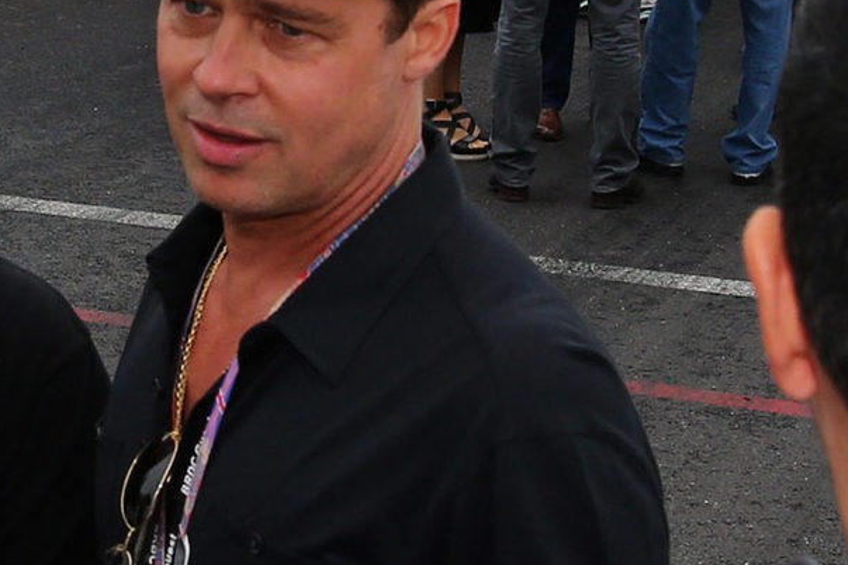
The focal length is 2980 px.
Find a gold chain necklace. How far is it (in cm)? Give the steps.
Location: (193, 339)
Opposite edges: (175, 433), (222, 242)
Apparent span = sqrt((222 - 175)**2 + (433 - 242)**2) = 197 px
Actual span ~ 13.7 cm
Depth = focal length * actual span / apparent span = 2980 * 13.7 / 197 = 207.2 cm
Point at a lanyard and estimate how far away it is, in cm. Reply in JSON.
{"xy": [197, 465], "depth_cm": 196.9}
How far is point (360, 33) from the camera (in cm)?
196.4
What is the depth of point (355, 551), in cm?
185.1
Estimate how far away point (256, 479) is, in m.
1.897
